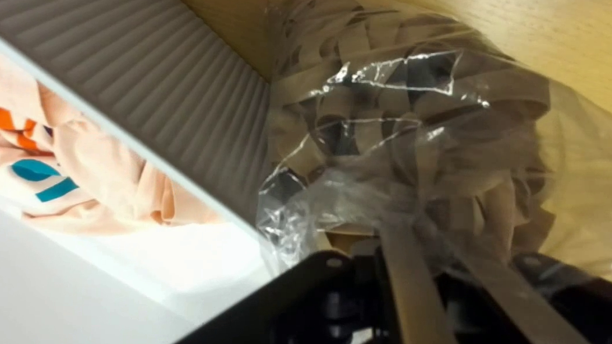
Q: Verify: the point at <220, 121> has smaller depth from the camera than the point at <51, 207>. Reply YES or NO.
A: YES
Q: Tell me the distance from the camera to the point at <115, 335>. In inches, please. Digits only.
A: 16.2
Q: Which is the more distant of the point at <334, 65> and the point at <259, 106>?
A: point at <259, 106>
